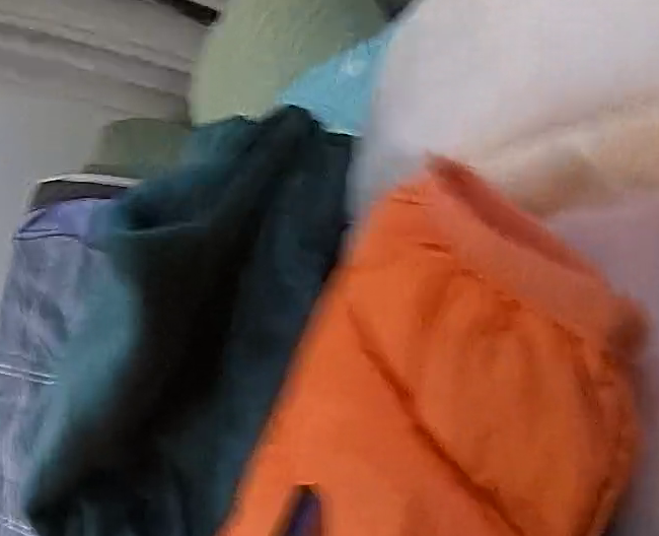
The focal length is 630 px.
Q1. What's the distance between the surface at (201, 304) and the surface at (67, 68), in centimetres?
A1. 143.5

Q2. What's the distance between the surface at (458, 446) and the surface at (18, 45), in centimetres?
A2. 154.9

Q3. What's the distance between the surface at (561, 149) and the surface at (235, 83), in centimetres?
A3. 76.8

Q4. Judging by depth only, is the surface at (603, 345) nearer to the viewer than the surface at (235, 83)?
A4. yes

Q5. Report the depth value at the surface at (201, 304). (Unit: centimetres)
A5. 25.4

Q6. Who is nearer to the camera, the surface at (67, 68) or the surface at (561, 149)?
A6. surface at (561, 149)

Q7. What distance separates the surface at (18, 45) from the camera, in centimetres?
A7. 130.8

